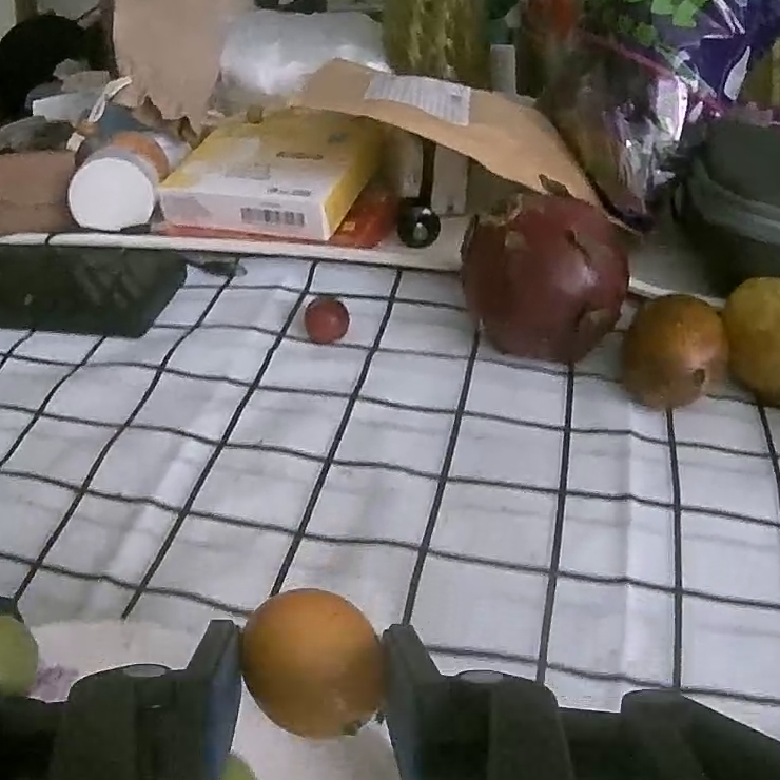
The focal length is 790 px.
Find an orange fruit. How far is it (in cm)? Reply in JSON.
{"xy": [313, 660], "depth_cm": 13.4}
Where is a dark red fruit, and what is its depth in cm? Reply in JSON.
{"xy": [546, 287], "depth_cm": 31.5}
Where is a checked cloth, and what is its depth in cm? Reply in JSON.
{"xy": [324, 456], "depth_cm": 31.7}
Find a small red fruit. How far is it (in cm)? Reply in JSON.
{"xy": [327, 320], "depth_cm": 36.8}
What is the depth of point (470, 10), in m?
0.454
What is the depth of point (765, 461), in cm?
29.1
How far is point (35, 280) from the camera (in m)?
0.419
